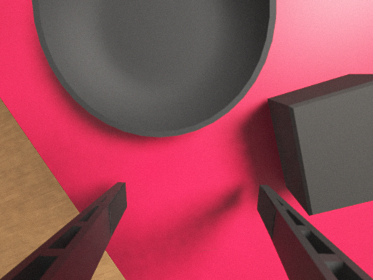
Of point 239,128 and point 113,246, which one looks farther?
point 113,246

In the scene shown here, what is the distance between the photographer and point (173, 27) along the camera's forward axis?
118mm

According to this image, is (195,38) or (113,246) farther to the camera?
(113,246)

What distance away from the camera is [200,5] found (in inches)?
4.51

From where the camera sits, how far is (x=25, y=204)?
3.932ft

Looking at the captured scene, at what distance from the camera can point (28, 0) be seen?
0.399ft

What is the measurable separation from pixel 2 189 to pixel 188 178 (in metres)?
1.419

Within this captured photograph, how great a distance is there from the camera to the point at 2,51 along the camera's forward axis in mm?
130

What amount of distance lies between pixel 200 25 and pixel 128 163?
91mm

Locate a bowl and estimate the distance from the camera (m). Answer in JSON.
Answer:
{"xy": [156, 41], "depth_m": 0.120}

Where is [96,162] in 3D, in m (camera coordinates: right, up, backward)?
(-0.057, -0.014, -0.146)

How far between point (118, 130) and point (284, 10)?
4.45 inches

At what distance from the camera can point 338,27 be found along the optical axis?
0.386ft

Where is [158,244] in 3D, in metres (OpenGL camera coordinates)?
(-0.020, -0.075, -0.161)

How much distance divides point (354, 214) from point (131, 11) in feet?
0.608

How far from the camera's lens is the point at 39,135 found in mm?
142

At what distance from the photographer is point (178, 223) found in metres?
0.155

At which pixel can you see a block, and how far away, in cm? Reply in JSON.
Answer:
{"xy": [340, 141], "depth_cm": 10.0}
